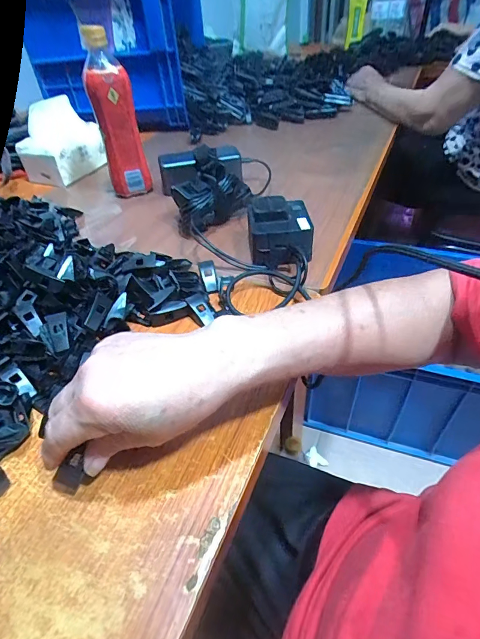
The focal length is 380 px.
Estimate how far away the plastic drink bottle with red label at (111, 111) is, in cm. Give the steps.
Edges: (92, 25), (135, 196)
Actual size ≈ 26.2 cm
Apparent size = sqrt((135 - 92)^2 + (196 - 25)^2) = 176 px
Distance from the camera = focal length * actual size / apparent size = 380 * 26.2 / 176 = 56.6 cm
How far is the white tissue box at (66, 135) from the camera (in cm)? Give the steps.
Edges: (39, 101), (77, 181)
Actual size ≈ 15.8 cm
Apparent size = sqrt((77 - 39)^2 + (181 - 101)^2) = 89 px
Distance from the camera = focal length * actual size / apparent size = 380 * 15.8 / 89 = 67.5 cm
